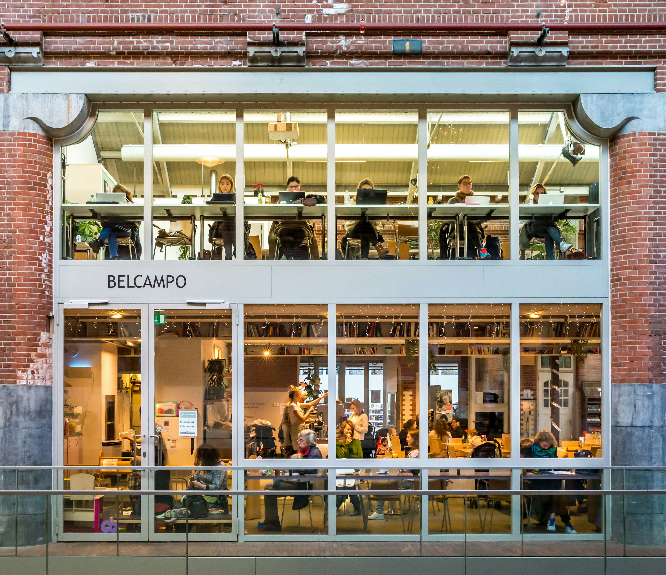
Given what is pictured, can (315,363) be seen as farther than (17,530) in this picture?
Yes

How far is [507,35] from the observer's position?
9102mm

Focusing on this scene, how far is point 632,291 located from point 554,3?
410 cm

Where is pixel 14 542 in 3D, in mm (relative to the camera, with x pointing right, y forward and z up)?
(-3309, 6887, -2646)

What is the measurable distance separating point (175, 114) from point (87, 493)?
5194mm

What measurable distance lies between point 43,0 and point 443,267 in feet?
21.6

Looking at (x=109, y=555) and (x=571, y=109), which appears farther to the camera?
(x=571, y=109)

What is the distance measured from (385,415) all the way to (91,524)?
388 cm

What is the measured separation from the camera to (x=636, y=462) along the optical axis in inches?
339

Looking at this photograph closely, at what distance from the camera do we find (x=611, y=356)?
8953 mm

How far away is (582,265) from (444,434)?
9.86ft

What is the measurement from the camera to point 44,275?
888cm

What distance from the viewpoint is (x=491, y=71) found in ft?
29.8

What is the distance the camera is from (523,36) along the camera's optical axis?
9023 mm

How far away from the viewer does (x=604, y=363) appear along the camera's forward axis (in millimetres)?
9031

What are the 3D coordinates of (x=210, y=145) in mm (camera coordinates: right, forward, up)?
(-1721, 9328, 2003)

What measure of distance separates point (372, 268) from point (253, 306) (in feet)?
5.59

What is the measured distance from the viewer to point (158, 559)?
6766mm

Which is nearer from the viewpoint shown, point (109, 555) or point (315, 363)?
point (109, 555)

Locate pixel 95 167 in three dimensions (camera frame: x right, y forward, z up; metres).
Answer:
(-3.32, 9.25, 1.67)

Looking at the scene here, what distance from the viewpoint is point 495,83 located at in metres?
9.05
